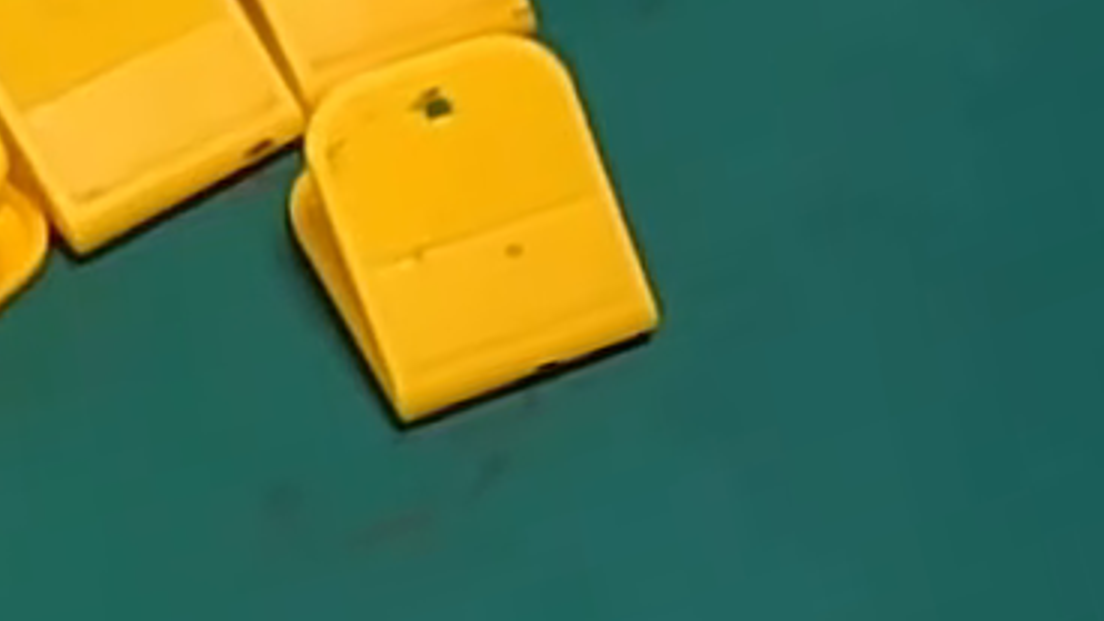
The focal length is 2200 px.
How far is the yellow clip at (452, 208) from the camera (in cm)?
36.2
